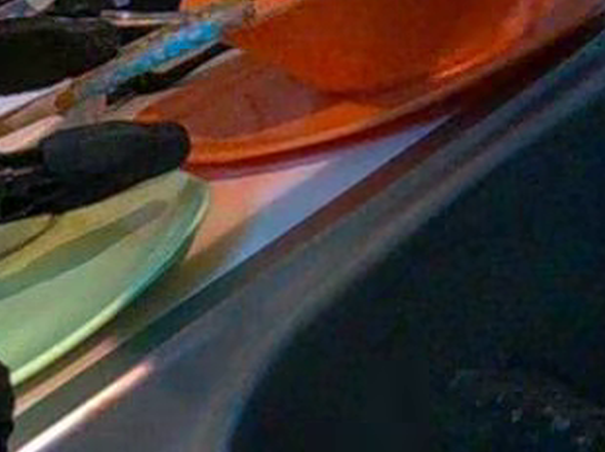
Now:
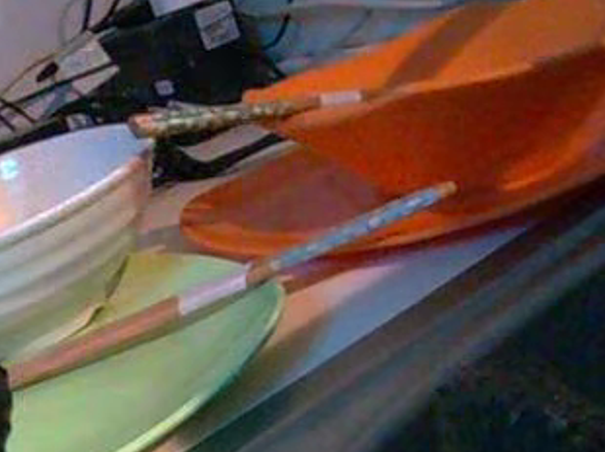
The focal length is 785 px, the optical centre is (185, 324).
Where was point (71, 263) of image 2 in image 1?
hidden
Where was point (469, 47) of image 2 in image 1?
out of view
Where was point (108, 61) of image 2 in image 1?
out of view
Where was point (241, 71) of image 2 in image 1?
out of view
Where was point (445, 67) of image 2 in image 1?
out of view
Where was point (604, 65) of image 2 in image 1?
out of view
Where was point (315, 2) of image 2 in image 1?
out of view
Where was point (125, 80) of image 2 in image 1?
out of view
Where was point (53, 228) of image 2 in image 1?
out of view
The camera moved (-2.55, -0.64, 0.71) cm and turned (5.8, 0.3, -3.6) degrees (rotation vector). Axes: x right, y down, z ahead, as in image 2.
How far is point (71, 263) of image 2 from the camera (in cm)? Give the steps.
Match in image 1: hidden, so can't triangulate
Depth ≈ 29.4 cm
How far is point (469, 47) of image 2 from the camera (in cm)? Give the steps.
Match in image 1: out of view, so can't triangulate
Depth ≈ 41.8 cm
